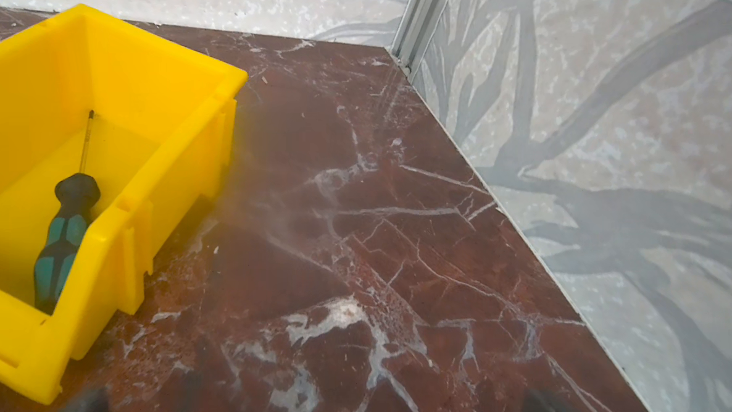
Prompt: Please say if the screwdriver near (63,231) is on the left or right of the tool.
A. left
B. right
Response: A.

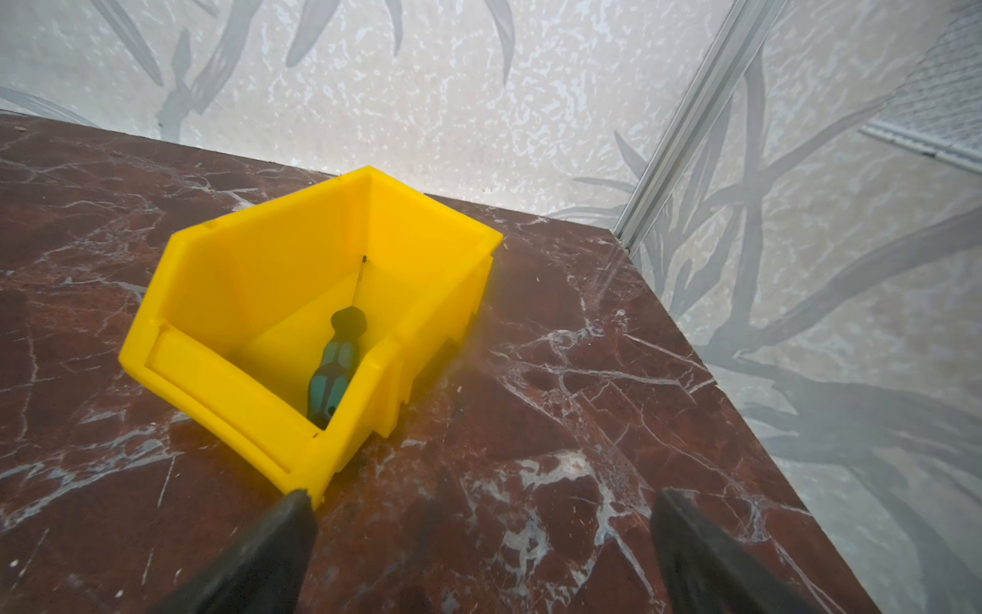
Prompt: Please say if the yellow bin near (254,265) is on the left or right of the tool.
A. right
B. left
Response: B.

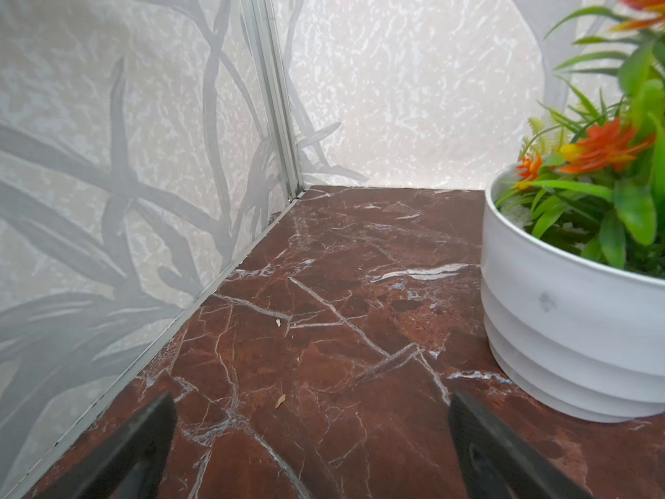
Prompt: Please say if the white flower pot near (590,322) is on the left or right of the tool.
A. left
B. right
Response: B.

